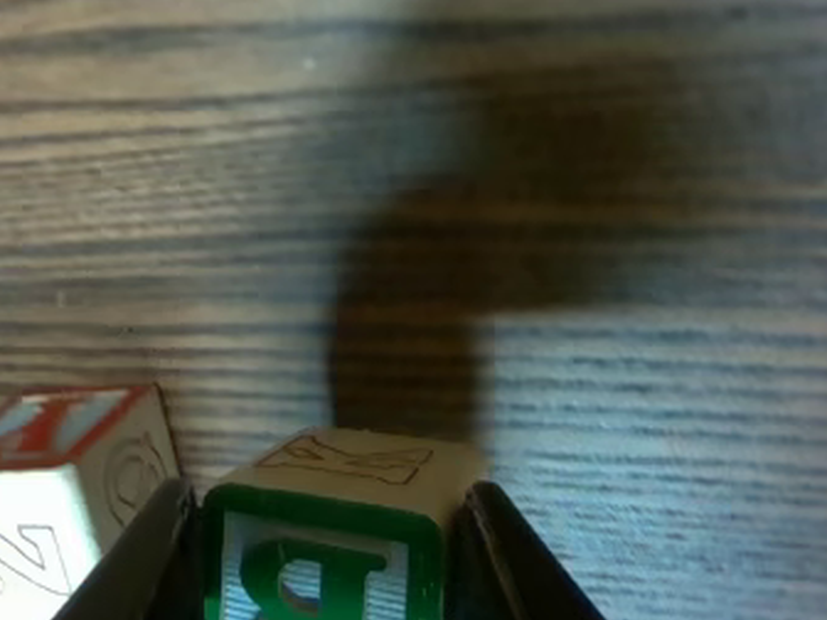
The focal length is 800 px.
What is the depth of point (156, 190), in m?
0.13
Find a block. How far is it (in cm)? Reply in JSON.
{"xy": [328, 520], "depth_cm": 8.3}
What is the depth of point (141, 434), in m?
0.14
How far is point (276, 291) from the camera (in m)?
0.13
